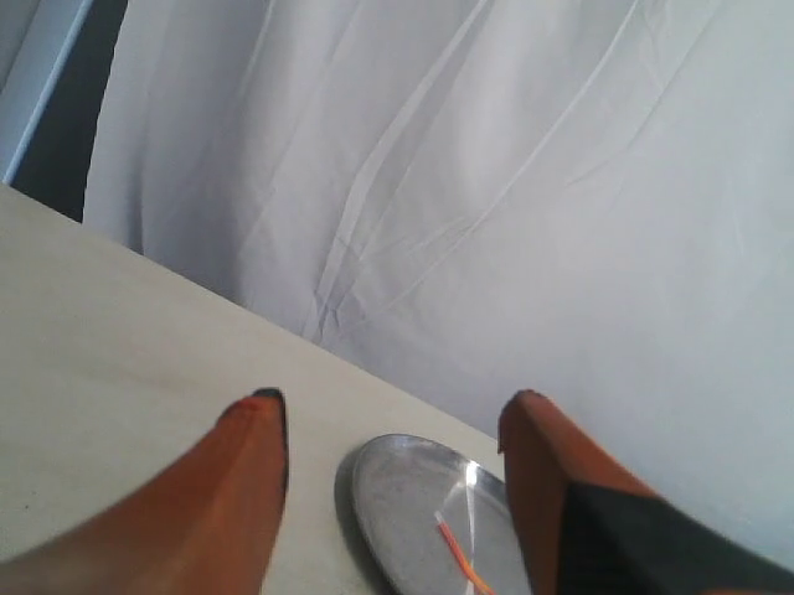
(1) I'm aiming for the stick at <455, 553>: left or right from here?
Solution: right
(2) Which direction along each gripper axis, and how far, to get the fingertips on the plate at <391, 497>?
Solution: left 0.5cm, down 27.5cm, forward 29.9cm
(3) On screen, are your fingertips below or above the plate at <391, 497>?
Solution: above
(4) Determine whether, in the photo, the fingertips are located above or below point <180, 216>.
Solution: below
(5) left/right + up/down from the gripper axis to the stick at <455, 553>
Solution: right 4.6cm, down 30.7cm
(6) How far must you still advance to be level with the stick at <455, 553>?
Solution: 27.4cm
